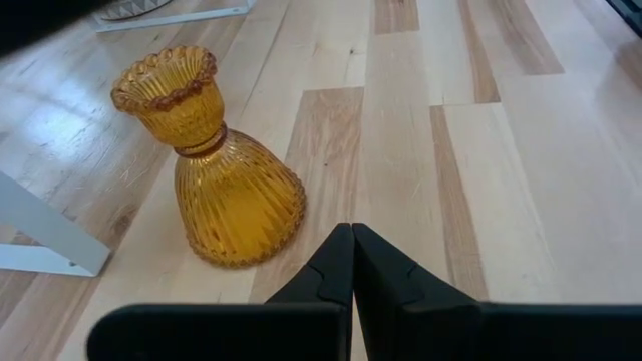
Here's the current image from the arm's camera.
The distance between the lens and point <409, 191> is 6.9 inches.
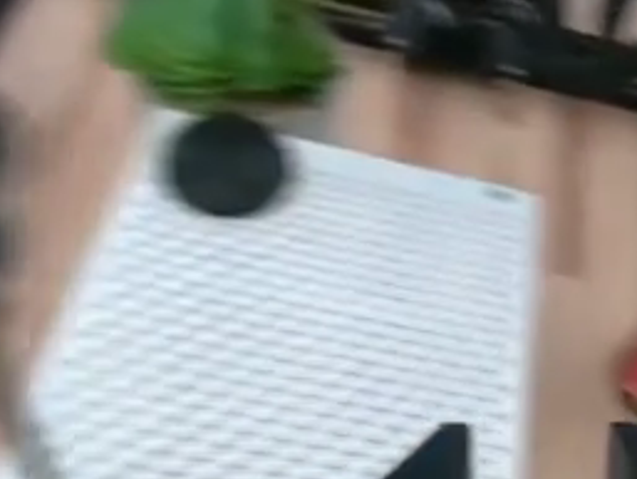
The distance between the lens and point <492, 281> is 18.8 inches.
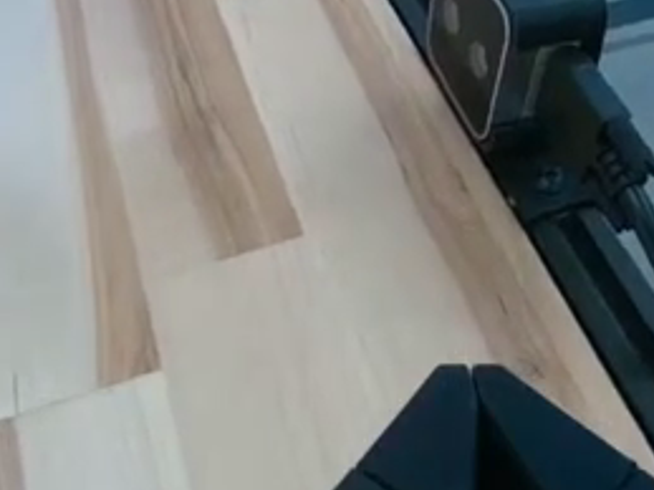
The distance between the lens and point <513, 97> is 7.7 inches.
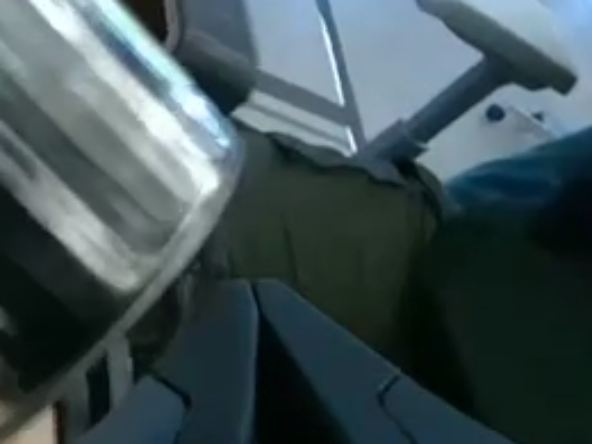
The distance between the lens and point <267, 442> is 3.6 inches.
